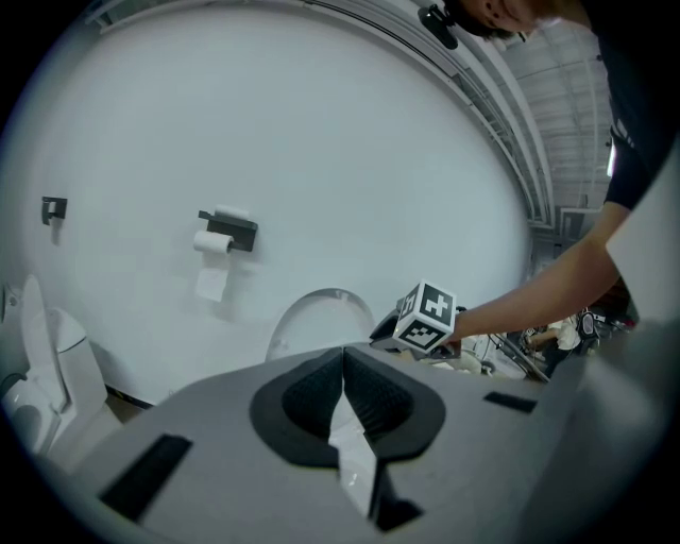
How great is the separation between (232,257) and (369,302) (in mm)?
576

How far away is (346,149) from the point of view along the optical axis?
54.6 centimetres

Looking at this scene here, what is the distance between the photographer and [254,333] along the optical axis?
0.554 metres

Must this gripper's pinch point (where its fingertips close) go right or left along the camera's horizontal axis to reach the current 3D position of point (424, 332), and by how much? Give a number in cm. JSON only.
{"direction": "right", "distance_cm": 10.8}

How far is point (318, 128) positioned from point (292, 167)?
0.202 meters

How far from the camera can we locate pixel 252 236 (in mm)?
488

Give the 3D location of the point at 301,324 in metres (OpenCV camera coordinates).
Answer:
(-0.105, 0.146, 0.421)

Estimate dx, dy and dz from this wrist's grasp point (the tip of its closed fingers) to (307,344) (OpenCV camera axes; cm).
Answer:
(-9.9, 15.6, 32.0)

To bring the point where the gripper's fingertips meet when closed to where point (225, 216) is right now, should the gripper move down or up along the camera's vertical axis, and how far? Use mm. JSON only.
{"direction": "up", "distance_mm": 212}

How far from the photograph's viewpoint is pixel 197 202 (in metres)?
0.410

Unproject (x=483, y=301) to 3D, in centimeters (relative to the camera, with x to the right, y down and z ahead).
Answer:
(133.7, 27.6, 117.9)

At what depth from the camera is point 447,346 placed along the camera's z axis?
0.787 feet

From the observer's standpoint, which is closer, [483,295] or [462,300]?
[462,300]

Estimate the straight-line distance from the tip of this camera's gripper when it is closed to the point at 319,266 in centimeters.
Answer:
50.1

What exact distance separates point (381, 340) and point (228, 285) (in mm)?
523

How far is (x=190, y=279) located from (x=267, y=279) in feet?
0.935

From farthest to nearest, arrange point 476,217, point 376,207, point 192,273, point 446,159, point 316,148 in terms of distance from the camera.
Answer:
1. point 476,217
2. point 446,159
3. point 376,207
4. point 316,148
5. point 192,273

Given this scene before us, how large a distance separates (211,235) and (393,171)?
29.09 inches

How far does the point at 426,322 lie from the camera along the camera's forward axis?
0.186 meters

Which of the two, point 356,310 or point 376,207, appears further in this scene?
point 376,207

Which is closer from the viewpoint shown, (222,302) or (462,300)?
(222,302)

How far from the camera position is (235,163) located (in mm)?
428

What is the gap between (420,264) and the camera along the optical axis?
2.531 feet

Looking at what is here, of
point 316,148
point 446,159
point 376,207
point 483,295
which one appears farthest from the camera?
point 483,295

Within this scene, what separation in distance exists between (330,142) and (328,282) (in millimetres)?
548

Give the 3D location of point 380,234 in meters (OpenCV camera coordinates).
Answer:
(0.176, -0.159, 0.662)

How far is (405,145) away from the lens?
2.064ft
